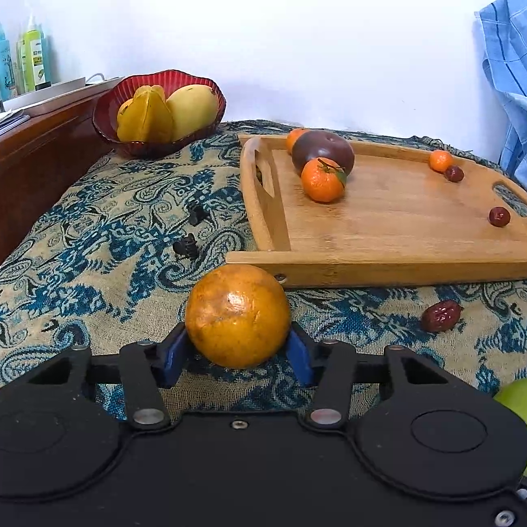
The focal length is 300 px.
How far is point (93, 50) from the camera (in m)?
0.54
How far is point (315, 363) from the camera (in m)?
0.10
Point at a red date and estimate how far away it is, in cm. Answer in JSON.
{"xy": [439, 317], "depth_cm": 15.7}
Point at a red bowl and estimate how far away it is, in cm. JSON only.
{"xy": [171, 79], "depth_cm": 48.8}
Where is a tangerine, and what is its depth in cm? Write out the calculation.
Pixel: (322, 176)
Edge pixels: (301, 175), (345, 184)
Size in the image = √((345 - 301)² + (184 - 175)²) = 45 px
Real size ≈ 3.9 cm
Depth = focal length · real size / size in the image = 300 · 3.9 / 45 = 26.0 cm
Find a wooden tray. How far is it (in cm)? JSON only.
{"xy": [403, 226], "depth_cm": 23.7}
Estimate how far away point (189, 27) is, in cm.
51.6
